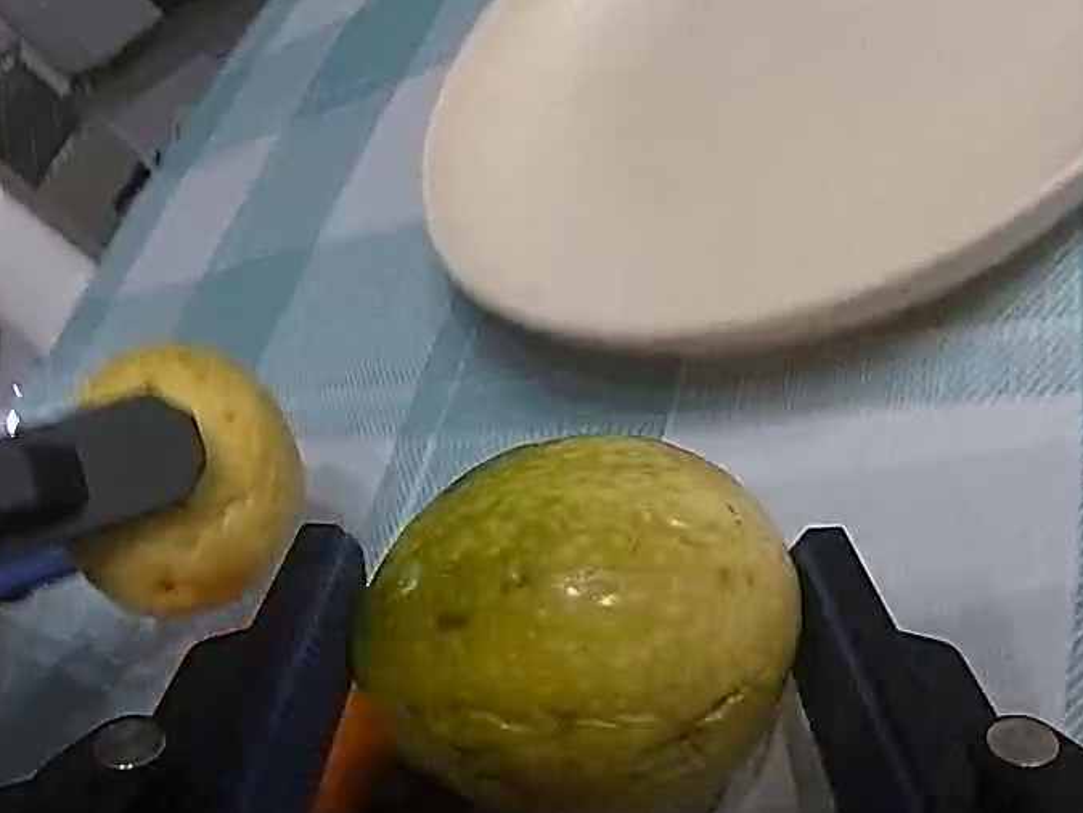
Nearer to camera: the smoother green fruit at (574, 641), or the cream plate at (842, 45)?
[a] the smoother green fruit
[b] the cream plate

[a] the smoother green fruit

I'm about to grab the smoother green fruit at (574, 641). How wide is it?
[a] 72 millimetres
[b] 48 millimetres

[b] 48 millimetres

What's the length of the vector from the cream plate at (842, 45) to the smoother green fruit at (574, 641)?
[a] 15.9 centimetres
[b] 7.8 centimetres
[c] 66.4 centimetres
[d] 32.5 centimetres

[a] 15.9 centimetres

